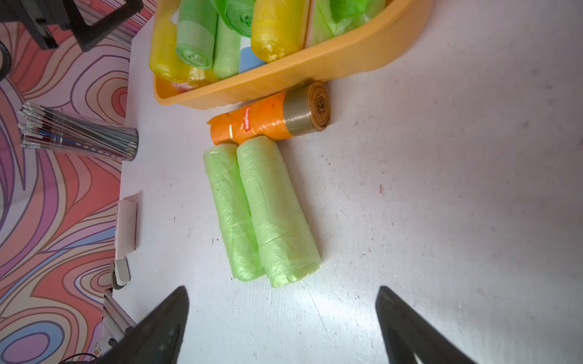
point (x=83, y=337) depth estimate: 22.2 inches
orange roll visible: yes
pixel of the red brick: not visible
